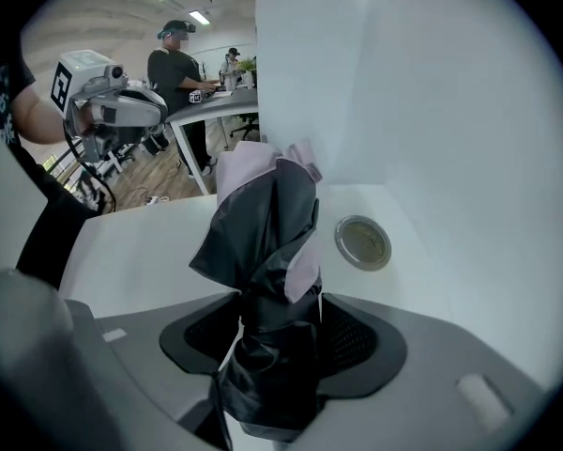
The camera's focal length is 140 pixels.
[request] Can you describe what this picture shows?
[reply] A gripper holds a bunched-up piece of dark, shiny material with a pale pinkish side over a white surface, while people stand near a table in the room behind.
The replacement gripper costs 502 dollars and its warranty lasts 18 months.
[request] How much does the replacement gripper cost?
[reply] The replacement gripper costs 502 dollars.
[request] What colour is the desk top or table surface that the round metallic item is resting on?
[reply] White
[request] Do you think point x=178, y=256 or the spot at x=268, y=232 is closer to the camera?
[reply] the spot at x=268, y=232
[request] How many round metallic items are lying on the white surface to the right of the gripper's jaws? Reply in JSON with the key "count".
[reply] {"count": 1}
